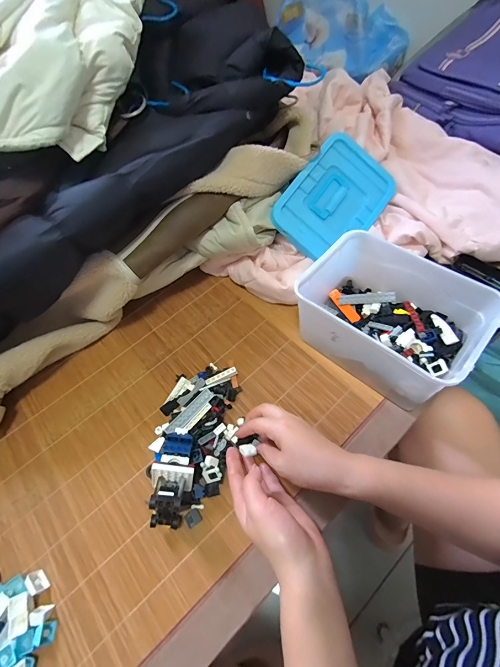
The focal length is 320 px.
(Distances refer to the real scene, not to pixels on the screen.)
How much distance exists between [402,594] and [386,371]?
1.792 feet

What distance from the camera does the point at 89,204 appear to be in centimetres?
37.1

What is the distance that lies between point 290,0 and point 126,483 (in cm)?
114.9

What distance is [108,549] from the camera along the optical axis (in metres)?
0.374

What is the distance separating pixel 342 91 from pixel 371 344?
0.557 meters

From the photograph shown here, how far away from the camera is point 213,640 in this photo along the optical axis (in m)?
0.322

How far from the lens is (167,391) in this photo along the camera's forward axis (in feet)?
1.556

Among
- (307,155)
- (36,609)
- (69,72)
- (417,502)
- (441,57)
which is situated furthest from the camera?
(441,57)

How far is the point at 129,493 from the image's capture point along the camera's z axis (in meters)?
0.402

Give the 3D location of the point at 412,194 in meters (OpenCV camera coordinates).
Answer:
(0.282, -0.241, 0.554)

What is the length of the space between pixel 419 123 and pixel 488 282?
1.070ft

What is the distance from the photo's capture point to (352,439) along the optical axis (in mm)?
412

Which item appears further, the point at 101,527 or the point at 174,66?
the point at 174,66

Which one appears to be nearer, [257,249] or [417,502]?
[417,502]

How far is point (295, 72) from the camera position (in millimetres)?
516

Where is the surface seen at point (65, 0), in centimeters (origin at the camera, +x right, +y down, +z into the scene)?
(-23.9, -43.2, 41.6)

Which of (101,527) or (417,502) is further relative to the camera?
(101,527)

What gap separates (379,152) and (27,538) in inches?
31.60

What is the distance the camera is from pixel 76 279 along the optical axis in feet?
1.505

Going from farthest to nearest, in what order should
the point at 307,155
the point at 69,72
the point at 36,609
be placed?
the point at 307,155 → the point at 69,72 → the point at 36,609

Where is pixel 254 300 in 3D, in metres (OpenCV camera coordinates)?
(0.008, -0.057, 0.548)

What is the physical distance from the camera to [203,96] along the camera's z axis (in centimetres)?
47.1

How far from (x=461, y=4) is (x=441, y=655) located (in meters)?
1.241
